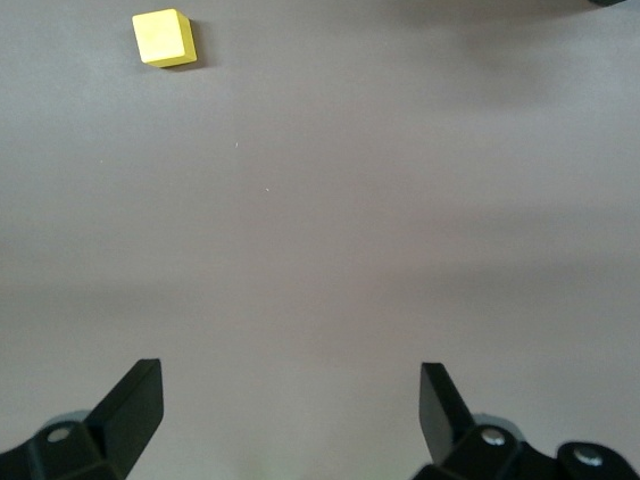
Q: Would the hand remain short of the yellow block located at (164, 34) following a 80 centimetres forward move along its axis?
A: nope
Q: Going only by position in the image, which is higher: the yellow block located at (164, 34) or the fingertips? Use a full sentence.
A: The yellow block located at (164, 34) is higher in the image.
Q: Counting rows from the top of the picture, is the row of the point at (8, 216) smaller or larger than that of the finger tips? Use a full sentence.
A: The row number is smaller for the point at (8, 216).
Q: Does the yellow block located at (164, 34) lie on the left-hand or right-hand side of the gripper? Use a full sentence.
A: Relative to the end effector, the yellow block located at (164, 34) falls on the left.
